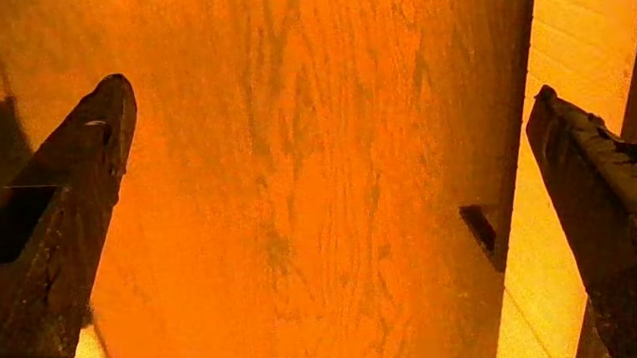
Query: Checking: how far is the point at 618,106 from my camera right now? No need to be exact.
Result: Maybe 31 centimeters.
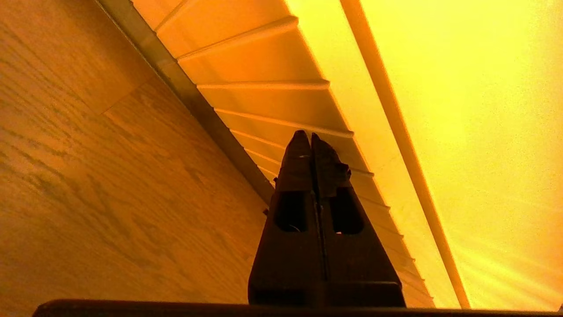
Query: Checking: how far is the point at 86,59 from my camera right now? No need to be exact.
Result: Maybe 41 centimeters.
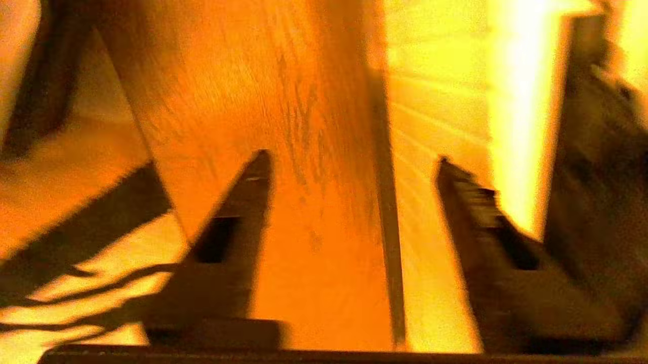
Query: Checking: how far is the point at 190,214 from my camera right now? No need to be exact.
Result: Maybe 54 centimeters.
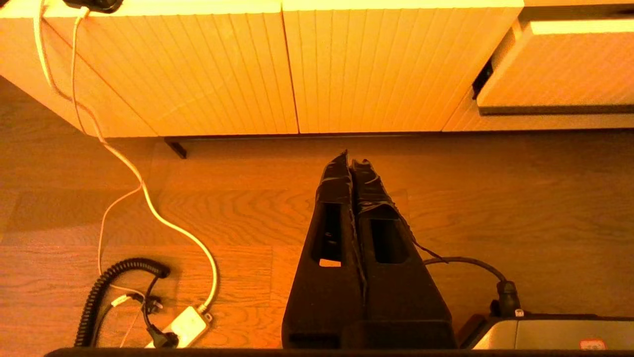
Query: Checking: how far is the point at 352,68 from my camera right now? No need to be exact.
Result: Maybe 53 centimeters.
